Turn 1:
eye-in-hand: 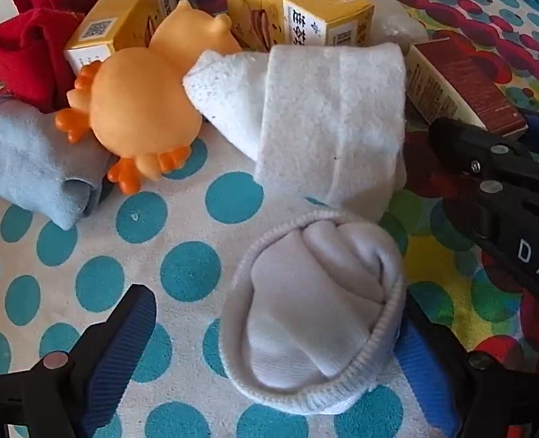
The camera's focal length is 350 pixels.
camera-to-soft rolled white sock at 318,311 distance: 8.9 cm
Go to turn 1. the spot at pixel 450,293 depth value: 12.1 cm
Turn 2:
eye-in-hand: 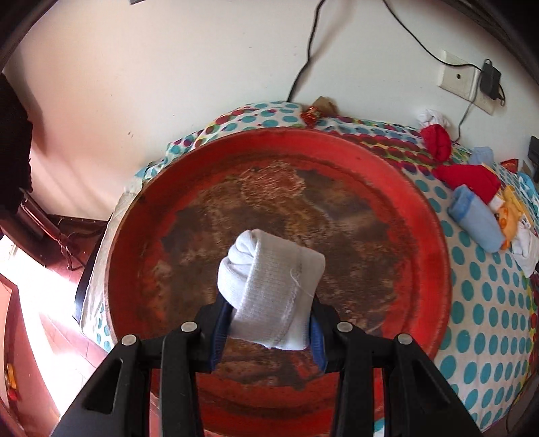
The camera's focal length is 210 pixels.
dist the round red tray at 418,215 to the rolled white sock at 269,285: 17.8 cm
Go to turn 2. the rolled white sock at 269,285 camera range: 8.9 cm
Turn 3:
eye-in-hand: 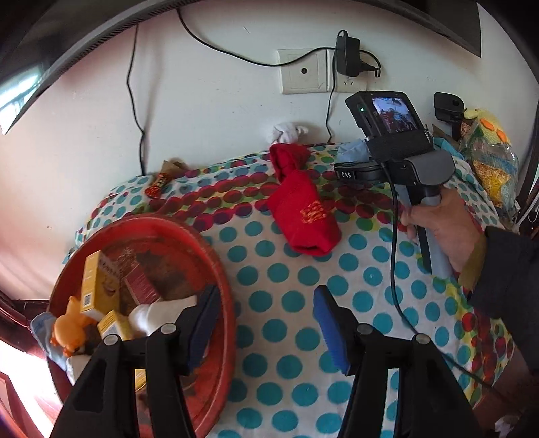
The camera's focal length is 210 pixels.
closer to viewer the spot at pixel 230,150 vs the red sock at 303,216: the red sock at 303,216
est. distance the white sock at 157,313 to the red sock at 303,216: 17.6 cm
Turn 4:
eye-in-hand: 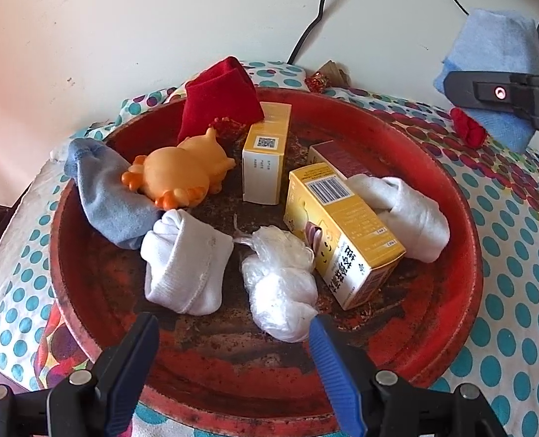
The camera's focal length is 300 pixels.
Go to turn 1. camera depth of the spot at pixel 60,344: 12.1 cm
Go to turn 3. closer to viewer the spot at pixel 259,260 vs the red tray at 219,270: the red tray at 219,270
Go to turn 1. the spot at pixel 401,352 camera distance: 9.8 cm
